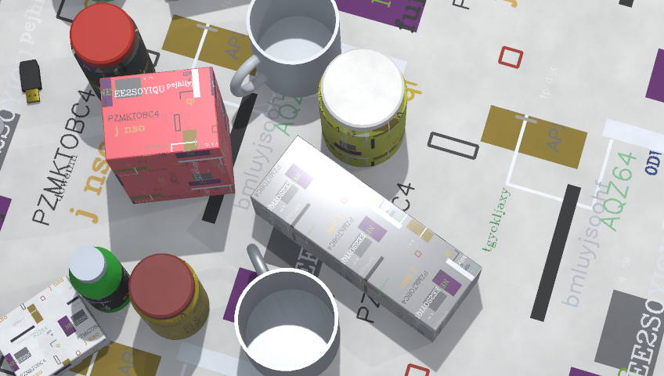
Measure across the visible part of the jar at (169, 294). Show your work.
Physical size: about 5.8 cm
Edge pixels: (142, 317), (195, 275)
Size in pixels = sqrt((195 - 142)^2 + (317 - 275)^2) = 68 px
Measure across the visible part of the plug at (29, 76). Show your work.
Physical size: about 4.0 cm
Edge pixels: (28, 61), (33, 102)
Size in pixels = sqrt((33 - 28)^2 + (102 - 61)^2) = 41 px
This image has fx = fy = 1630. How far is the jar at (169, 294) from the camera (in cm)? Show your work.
Distance = focal length * physical size / size in pixels = 1630 * 5.8 / 68 = 139.0 cm
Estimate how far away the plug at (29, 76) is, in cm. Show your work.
Distance = focal length * physical size / size in pixels = 1630 * 4.0 / 41 = 159.0 cm
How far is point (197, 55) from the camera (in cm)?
154.8
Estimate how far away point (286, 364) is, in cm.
147.2
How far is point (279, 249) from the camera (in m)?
1.501
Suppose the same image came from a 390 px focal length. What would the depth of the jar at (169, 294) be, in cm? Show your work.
Distance = focal length * physical size / size in pixels = 390 * 5.8 / 68 = 33.3 cm
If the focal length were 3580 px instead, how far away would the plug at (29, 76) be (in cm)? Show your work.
Distance = focal length * physical size / size in pixels = 3580 * 4.0 / 41 = 349.3 cm
